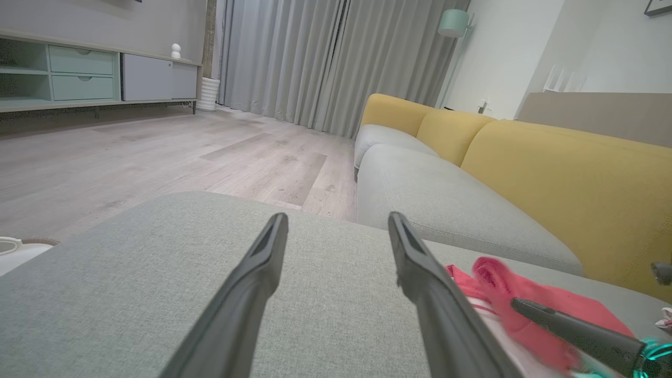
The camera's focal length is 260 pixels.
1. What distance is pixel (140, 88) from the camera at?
~1.84 meters.
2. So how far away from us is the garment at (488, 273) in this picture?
~0.26 meters.
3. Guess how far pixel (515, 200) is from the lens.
~1.04 meters.
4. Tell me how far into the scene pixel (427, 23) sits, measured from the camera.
~3.11 meters.
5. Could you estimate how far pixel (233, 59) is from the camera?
~3.38 meters.
